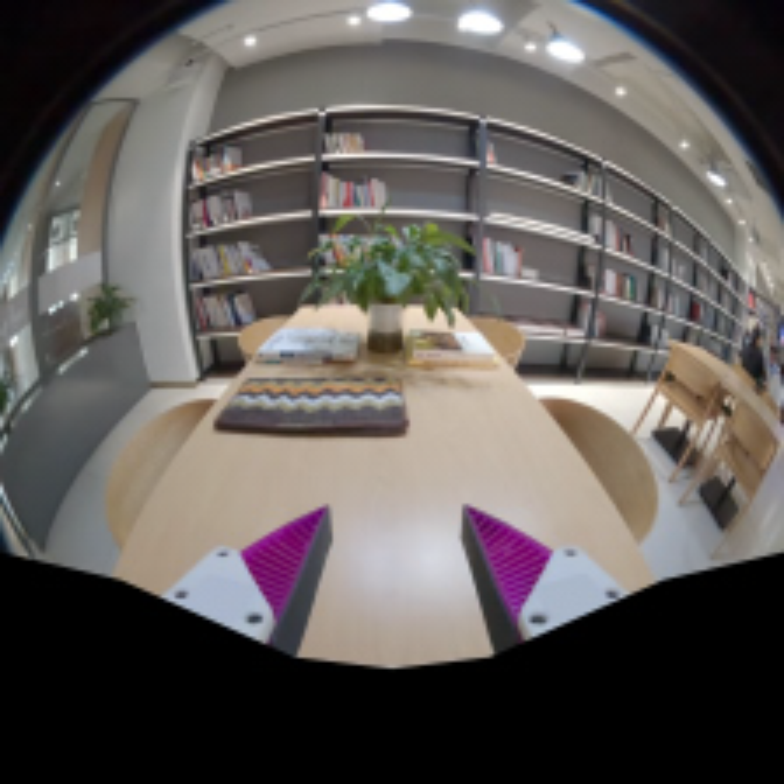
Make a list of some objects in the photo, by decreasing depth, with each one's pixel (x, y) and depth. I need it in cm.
1. black metal bookshelf: [624, 267], 204.3 cm
2. book: [243, 204], 171.6 cm
3. wooden chair: [505, 337], 112.1 cm
4. wooden chair: [253, 337], 108.7 cm
5. book: [285, 344], 75.1 cm
6. book: [421, 344], 74.9 cm
7. green potted plant: [383, 271], 58.2 cm
8. book: [260, 404], 53.0 cm
9. wooden chair: [617, 460], 49.7 cm

